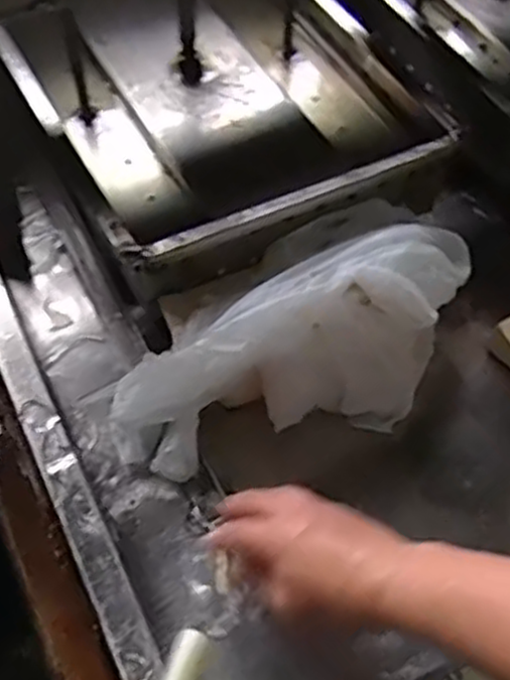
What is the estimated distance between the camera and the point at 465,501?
0.686m

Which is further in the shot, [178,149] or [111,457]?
[178,149]

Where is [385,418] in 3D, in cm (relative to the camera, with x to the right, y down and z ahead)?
(11.8, 7.1, 71.7)

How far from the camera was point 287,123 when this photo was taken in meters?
0.793

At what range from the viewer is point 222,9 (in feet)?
3.113

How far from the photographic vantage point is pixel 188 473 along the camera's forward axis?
26.63 inches

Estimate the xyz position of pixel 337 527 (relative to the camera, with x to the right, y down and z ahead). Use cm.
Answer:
(5.7, 13.1, 55.2)

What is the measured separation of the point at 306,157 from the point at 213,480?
340 mm

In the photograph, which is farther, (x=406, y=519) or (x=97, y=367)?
(x=97, y=367)

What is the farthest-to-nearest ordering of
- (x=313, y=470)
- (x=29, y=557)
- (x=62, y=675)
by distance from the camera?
(x=313, y=470) > (x=29, y=557) > (x=62, y=675)

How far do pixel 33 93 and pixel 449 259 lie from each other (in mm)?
429

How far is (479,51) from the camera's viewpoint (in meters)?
0.926

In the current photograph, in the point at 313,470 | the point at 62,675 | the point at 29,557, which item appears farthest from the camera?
the point at 313,470

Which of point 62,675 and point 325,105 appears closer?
point 62,675

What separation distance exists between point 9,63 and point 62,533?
18.49 inches

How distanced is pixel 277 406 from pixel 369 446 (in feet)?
0.324

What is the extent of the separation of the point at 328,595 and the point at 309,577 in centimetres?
1.7

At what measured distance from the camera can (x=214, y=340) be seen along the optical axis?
0.654 metres

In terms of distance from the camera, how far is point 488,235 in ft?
2.961

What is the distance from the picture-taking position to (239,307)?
673 millimetres

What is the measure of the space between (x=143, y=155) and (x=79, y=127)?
4.22 inches

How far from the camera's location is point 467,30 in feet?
3.083

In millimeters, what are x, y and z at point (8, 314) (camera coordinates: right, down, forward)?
(-238, -24, 780)
